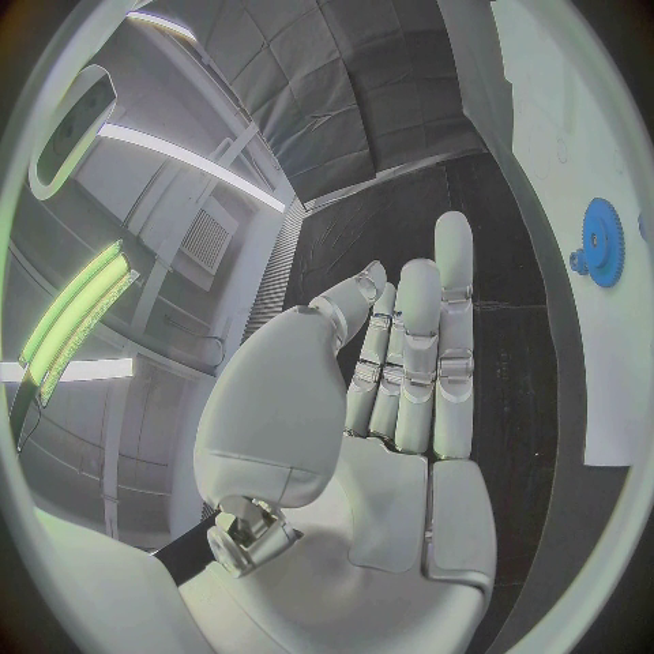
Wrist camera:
<question>distance from camera to the spot at pixel (352, 349)? (Unit: mm)</question>
<answer>Around 767 mm</answer>
<question>distance from camera to the spot at pixel (172, 433)? (Unit: mm)</question>
<answer>Around 1223 mm</answer>
<question>distance from camera to the spot at pixel (305, 185)? (Unit: mm)</question>
<answer>Around 1162 mm</answer>
<question>distance from camera to the spot at pixel (222, 307)? (Unit: mm)</question>
<answer>Around 1633 mm</answer>
<question>distance from camera to the spot at pixel (349, 247)? (Unit: mm)</question>
<answer>Around 994 mm</answer>
